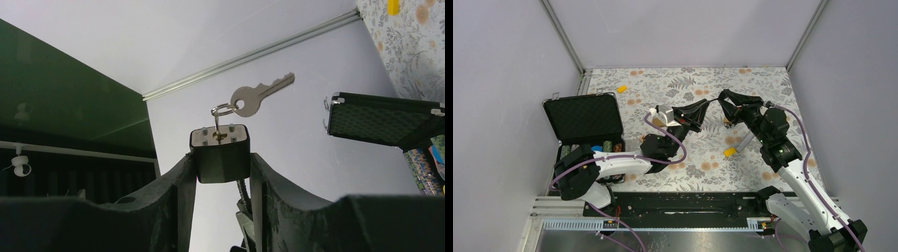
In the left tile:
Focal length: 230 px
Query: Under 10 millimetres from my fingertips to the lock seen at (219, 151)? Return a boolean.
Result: False
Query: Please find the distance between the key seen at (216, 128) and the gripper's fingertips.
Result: 24 millimetres
